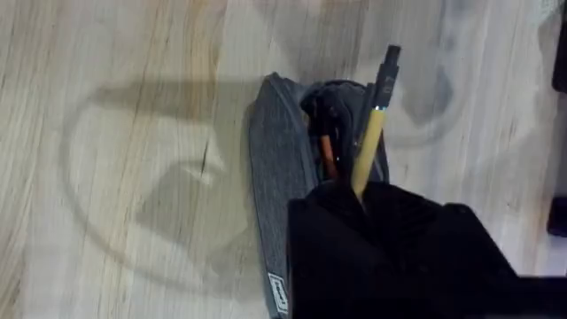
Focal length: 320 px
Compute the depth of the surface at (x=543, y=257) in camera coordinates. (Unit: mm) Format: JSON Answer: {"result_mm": 388}
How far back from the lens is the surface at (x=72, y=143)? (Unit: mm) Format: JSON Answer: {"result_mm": 282}
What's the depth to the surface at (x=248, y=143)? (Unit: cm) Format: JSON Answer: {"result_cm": 30.8}
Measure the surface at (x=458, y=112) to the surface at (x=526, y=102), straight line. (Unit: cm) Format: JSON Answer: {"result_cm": 9.1}
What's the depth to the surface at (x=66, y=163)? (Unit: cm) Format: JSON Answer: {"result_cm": 28.1}
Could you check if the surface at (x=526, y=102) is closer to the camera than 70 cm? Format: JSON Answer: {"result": true}
